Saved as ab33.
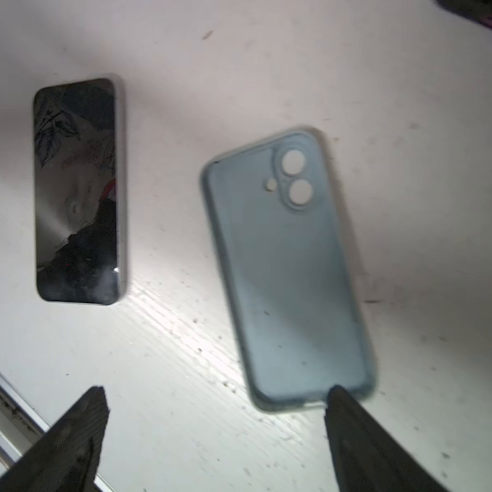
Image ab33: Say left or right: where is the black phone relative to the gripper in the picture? left
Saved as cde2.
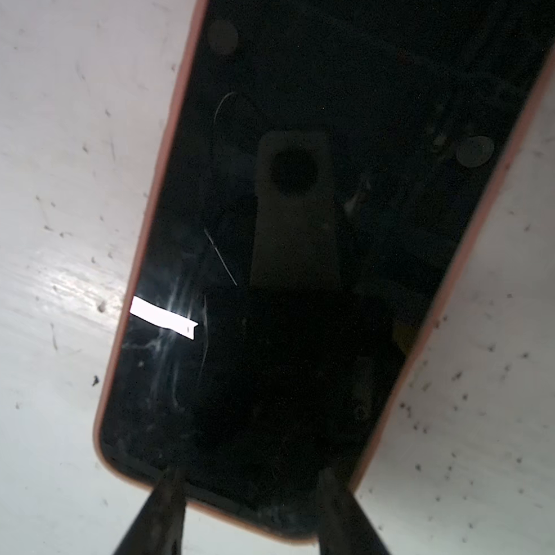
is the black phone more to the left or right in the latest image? right
